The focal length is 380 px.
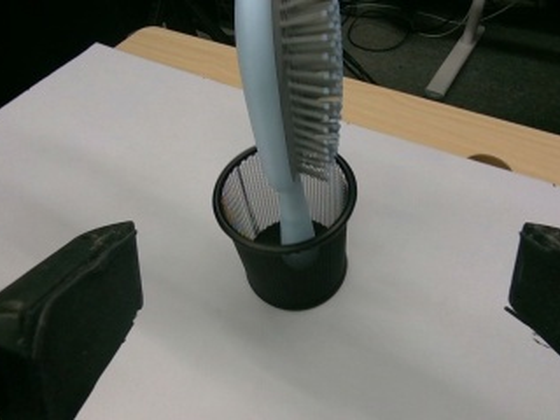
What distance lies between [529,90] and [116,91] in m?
1.456

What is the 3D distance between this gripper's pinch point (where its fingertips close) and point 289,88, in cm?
8.2

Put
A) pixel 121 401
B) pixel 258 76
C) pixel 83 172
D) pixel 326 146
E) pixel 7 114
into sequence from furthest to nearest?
pixel 7 114, pixel 83 172, pixel 121 401, pixel 326 146, pixel 258 76

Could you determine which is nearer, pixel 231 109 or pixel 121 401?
pixel 121 401

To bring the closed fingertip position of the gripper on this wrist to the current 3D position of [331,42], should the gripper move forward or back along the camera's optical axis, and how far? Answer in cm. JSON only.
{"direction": "forward", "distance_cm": 4.4}

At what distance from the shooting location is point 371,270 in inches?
12.05

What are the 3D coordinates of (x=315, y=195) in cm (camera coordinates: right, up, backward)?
(2.8, 1.1, -29.4)

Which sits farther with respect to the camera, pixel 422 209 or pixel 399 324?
pixel 422 209

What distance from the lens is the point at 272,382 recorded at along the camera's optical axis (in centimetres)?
26.5

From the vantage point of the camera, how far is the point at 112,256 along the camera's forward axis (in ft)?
0.242

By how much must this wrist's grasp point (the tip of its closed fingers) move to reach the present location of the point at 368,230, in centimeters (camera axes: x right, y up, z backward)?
(6.5, -1.1, -21.7)

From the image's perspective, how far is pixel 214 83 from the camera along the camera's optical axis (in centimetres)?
47.5

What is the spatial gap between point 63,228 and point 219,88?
0.236 meters

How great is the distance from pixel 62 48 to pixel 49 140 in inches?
42.13

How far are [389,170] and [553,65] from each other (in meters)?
1.514

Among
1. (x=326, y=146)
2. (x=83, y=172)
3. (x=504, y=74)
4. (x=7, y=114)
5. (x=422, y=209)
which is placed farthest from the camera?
(x=504, y=74)

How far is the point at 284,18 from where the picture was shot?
15.5 centimetres

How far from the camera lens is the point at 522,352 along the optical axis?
0.259 metres

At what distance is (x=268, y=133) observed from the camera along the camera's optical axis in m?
0.171

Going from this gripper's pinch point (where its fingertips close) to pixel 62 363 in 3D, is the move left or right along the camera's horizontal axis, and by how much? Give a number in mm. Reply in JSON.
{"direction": "left", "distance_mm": 46}

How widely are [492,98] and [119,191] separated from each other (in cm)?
139.8

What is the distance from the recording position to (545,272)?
76 millimetres

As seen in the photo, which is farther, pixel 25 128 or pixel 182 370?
pixel 25 128

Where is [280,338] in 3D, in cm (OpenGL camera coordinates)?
(0.1, -9.5, -28.2)

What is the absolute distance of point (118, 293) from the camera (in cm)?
7.5

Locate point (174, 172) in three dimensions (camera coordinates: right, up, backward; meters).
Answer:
(-0.108, 0.038, -0.391)

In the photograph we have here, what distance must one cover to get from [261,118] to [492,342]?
230 mm
